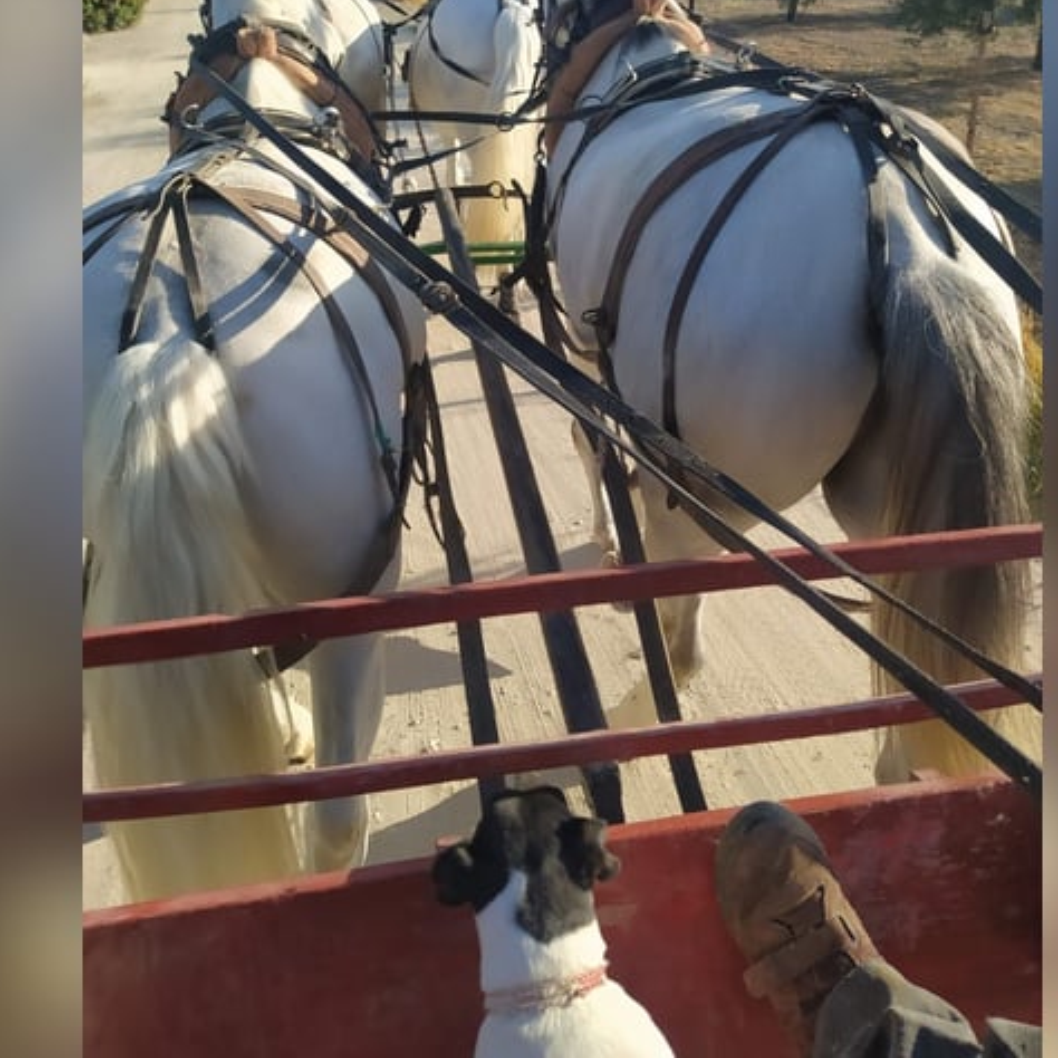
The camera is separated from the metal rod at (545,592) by one hundred seventy-two centimetres.
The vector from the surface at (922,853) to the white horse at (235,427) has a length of one hundred nine centimetres.
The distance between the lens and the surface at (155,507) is one hundred eighty-five centimetres.
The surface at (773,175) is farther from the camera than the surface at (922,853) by seventy centimetres.
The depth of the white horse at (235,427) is one hundred ninety-six centimetres.
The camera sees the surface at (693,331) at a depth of two hundred forty-three centimetres.
